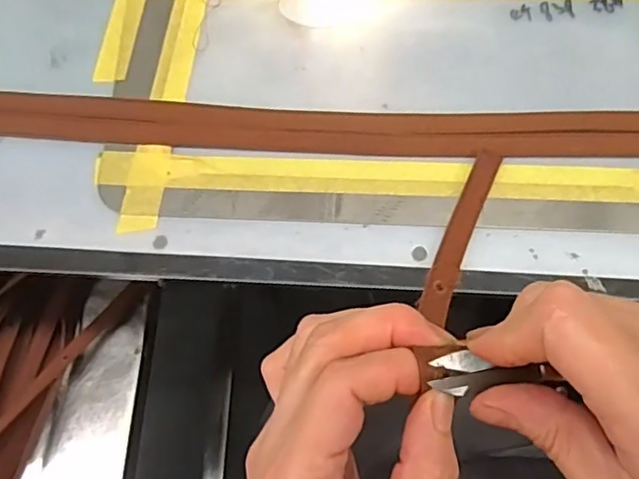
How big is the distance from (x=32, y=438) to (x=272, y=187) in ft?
1.32

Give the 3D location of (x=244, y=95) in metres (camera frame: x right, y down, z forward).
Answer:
(-0.050, -0.099, 0.398)

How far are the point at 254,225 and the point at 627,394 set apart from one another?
0.836 ft

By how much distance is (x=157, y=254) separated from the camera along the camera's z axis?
0.36 meters

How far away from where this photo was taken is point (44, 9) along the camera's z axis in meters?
0.45

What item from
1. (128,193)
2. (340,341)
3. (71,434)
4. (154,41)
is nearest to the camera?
(340,341)

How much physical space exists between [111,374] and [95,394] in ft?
0.07

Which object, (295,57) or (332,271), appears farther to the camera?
(295,57)

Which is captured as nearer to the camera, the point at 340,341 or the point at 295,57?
the point at 340,341

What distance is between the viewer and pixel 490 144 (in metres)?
0.35

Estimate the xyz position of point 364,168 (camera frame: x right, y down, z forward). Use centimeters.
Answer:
(2.9, -4.6, 36.4)

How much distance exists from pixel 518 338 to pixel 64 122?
35.4 cm

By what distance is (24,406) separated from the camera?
1.987ft

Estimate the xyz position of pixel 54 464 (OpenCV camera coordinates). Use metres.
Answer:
(-0.247, 0.211, 0.590)

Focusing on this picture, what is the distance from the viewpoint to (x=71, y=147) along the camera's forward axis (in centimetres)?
40.3

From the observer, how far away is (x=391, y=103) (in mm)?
382

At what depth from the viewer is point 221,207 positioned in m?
0.37

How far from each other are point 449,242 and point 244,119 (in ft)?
0.53

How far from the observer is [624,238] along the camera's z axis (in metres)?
0.32

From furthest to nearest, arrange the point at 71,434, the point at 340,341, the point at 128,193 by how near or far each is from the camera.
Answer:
the point at 71,434
the point at 128,193
the point at 340,341

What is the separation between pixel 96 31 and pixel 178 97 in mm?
95

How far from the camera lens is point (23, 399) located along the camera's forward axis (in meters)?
0.61

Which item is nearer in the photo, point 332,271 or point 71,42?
point 332,271
